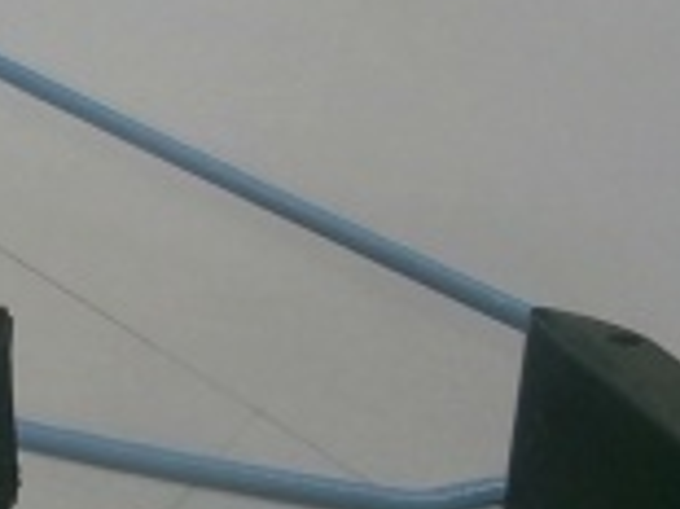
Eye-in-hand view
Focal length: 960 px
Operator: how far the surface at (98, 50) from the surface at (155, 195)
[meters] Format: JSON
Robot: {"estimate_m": 0.057}
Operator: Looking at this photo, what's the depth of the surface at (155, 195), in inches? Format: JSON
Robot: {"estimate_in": 8.7}
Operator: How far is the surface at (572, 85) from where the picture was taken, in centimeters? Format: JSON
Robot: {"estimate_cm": 24.6}
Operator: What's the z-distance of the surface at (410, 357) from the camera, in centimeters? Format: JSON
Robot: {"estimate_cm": 19.5}
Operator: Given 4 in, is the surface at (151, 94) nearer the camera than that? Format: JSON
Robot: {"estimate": false}
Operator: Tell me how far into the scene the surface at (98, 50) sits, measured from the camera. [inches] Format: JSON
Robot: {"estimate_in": 10.0}
